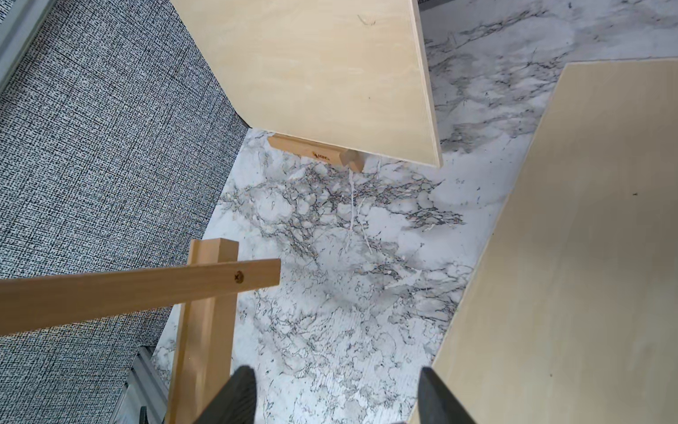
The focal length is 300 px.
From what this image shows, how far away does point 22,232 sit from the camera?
1.718ft

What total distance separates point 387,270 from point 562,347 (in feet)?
0.584

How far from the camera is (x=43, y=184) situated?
53.3cm

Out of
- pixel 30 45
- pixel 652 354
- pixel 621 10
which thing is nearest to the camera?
pixel 652 354

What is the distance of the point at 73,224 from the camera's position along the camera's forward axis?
1.871 feet

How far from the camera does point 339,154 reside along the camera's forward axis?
41.0 cm

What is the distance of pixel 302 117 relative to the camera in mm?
440

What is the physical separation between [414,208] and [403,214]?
0.015 meters

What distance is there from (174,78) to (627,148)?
750mm

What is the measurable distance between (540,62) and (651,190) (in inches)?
6.88

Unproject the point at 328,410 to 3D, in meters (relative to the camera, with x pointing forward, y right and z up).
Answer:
(0.344, -0.013, -0.216)

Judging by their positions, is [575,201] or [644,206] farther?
[575,201]

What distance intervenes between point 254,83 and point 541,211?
16.46 inches

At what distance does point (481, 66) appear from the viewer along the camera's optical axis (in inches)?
15.36

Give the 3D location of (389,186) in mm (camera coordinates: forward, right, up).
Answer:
(411, 69, 32)

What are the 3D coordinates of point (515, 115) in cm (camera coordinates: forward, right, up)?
(33.8, 19.8, 10.1)

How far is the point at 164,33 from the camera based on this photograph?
62.0cm

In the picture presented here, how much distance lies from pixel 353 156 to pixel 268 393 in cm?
32.9

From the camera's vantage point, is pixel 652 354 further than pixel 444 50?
No

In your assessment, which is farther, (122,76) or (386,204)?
(122,76)

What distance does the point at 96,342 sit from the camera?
60.8cm

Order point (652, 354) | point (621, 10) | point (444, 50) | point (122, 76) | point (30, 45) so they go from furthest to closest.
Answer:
point (122, 76), point (30, 45), point (444, 50), point (621, 10), point (652, 354)

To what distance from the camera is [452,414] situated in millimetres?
73
